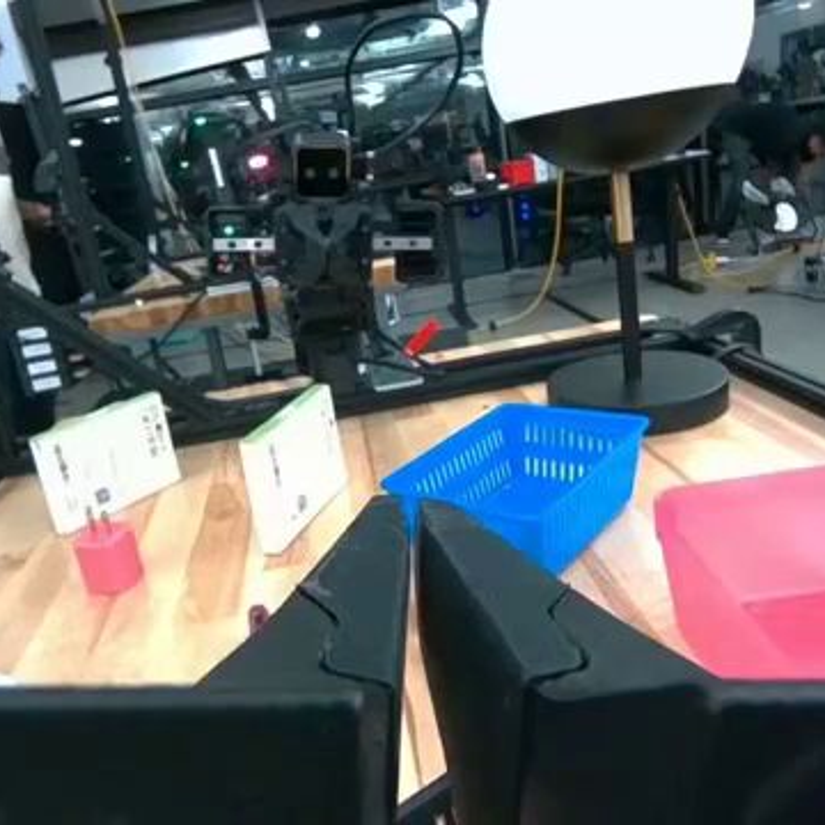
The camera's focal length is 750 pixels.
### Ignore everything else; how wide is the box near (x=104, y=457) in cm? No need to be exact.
about 12 centimetres

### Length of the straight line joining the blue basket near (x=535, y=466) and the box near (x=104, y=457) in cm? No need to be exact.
about 35 centimetres

